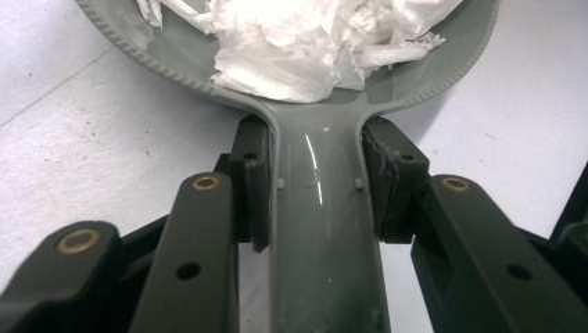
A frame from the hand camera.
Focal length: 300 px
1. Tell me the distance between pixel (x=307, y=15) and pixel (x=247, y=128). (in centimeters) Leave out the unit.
5.5
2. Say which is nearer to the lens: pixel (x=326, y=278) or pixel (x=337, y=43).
pixel (x=326, y=278)
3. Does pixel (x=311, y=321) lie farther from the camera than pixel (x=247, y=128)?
No
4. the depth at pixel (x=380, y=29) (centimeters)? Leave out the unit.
13.0
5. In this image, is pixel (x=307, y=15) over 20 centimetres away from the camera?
No
